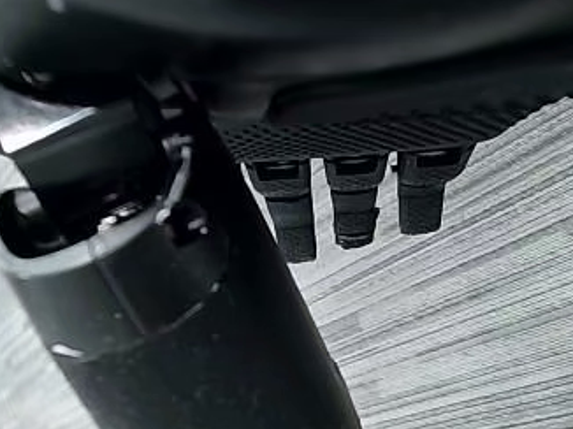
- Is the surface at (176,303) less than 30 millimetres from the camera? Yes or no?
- no
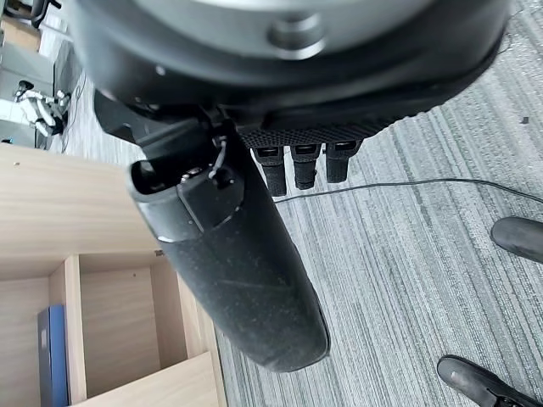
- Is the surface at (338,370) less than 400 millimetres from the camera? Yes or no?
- no
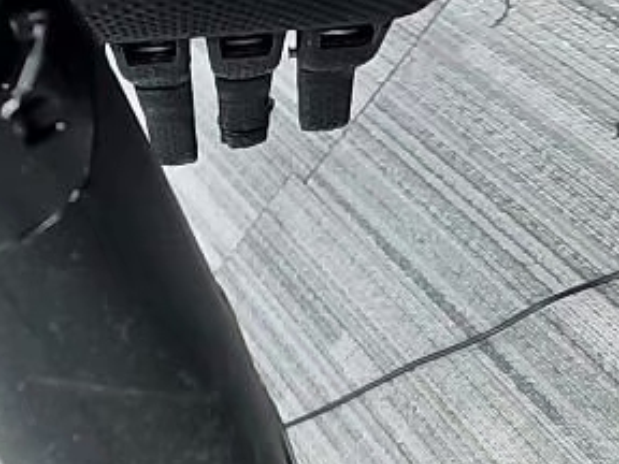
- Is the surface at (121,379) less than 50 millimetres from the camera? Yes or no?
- no
